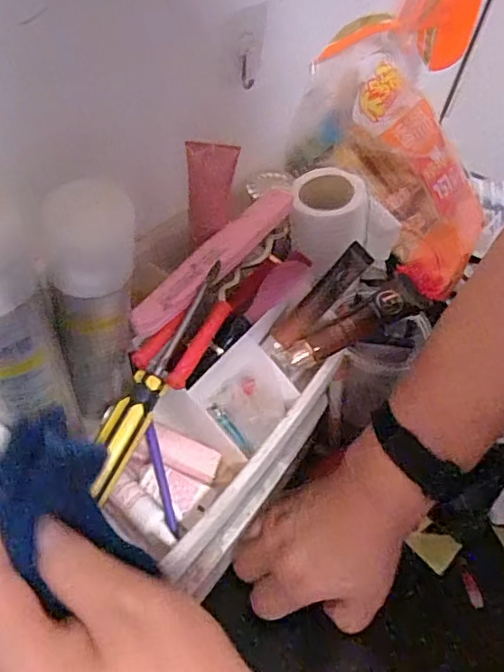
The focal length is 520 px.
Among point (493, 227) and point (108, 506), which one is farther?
point (493, 227)

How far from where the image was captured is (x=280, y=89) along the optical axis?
0.468 meters

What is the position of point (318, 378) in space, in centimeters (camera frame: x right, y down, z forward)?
(4.6, 2.8, 38.5)

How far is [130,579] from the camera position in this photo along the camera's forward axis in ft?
0.729

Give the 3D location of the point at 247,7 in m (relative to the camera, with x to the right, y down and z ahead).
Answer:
(-0.002, -0.241, 0.356)

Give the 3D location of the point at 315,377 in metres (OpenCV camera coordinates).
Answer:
(0.044, 0.028, 0.384)

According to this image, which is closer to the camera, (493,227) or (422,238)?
(422,238)

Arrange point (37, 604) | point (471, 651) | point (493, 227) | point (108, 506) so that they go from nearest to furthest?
point (37, 604), point (108, 506), point (471, 651), point (493, 227)

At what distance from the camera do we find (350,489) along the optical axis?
403 millimetres

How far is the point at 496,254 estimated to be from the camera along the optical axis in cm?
35.7

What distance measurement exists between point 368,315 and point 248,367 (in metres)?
0.095

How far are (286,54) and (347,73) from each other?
0.386 ft

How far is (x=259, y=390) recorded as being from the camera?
387 mm

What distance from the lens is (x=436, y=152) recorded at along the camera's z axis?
56.0 cm

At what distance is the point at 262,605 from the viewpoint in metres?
0.425

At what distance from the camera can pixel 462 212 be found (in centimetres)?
72.5

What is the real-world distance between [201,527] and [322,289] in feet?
0.586

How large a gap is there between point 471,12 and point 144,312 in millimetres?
559

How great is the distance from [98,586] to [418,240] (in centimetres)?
43.9

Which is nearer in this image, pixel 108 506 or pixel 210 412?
pixel 108 506

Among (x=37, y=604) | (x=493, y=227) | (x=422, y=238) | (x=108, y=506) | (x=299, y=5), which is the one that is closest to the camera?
(x=37, y=604)

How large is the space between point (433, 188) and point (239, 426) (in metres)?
0.340

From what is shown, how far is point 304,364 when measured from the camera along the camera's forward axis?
15.10 inches
